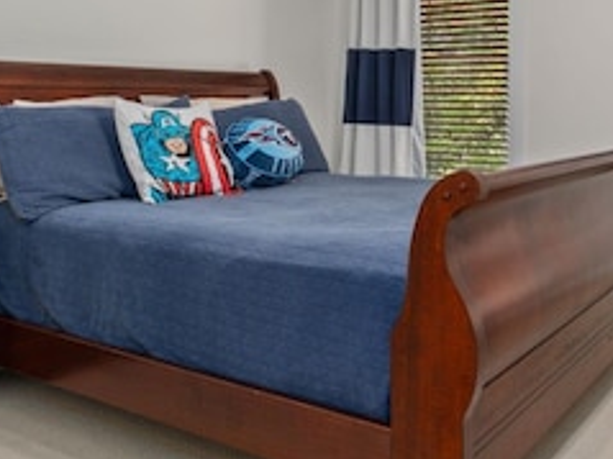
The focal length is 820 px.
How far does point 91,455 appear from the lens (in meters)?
2.64

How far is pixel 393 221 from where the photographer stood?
2.50m

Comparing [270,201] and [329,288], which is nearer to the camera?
[329,288]

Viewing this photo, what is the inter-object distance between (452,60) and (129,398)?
2741 mm

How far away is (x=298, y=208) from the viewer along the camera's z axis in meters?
2.81

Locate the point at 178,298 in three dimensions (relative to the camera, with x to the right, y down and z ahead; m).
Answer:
(-0.33, 0.18, 2.38)

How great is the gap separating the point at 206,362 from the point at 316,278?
47 centimetres

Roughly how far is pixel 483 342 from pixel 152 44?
107 inches

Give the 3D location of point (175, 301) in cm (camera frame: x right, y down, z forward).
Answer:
(-34, 18, 239)

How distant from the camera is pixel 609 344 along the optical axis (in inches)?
107

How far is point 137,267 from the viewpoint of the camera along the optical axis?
250cm

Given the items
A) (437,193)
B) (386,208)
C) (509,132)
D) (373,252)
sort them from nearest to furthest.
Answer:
(437,193), (373,252), (386,208), (509,132)

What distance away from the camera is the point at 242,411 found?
7.40 ft

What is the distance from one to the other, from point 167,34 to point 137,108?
0.97 m

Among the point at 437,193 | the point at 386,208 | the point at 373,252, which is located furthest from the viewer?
the point at 386,208

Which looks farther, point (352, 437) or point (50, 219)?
point (50, 219)

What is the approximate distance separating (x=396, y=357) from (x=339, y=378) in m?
0.19

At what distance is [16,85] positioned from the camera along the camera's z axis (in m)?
3.40

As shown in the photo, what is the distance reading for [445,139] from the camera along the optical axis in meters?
4.62

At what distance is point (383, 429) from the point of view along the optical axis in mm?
1939

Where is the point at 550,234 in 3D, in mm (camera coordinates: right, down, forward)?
(685, 17, 2231)

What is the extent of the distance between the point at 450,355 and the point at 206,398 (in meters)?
0.83
